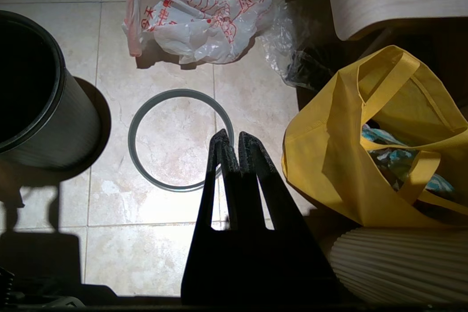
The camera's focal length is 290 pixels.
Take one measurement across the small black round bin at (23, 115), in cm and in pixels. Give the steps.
Actual size ≈ 21.9 cm
Opposite edges: (8, 160), (52, 37)
Size in the image = √((52 − 8)² + (160 − 37)²) = 131 px
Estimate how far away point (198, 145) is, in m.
0.75
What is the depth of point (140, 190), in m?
0.71
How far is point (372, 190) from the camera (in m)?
0.45
